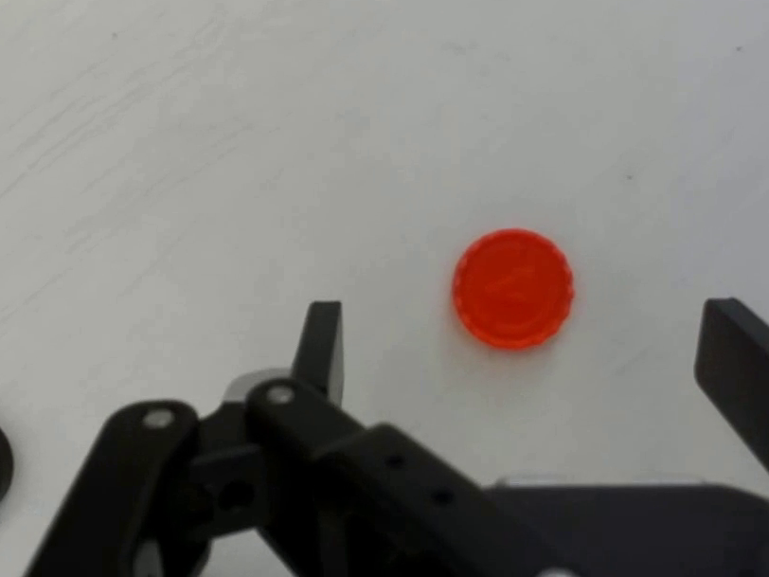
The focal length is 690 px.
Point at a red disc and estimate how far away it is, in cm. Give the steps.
Pixel: (514, 289)
Endpoints: (455, 270), (569, 308)
Size in pixels = √((569 − 455)² + (308 − 270)²) = 120 px
True size ≈ 3.2 cm
Distance from the camera = focal length × true size / size in pixels = 690 × 3.2 / 120 = 18.4 cm
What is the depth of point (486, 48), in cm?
18.2
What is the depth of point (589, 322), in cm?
18.8
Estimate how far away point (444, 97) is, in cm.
18.2
